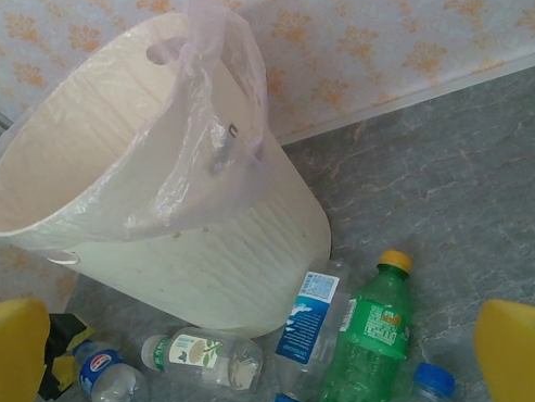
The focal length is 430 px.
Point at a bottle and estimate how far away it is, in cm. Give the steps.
Pixel: (373, 333)
Endpoints: (342, 326), (406, 347)
Size in pixels = √((406 − 342)² + (347 − 326)²) = 67 px
Actual size ≈ 5.7 cm
Depth = focal length × actual size ÷ size in pixels = 430 × 5.7 ÷ 67 = 36.6 cm
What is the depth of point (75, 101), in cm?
50.1
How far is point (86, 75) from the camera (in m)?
0.497
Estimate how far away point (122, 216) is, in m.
0.298
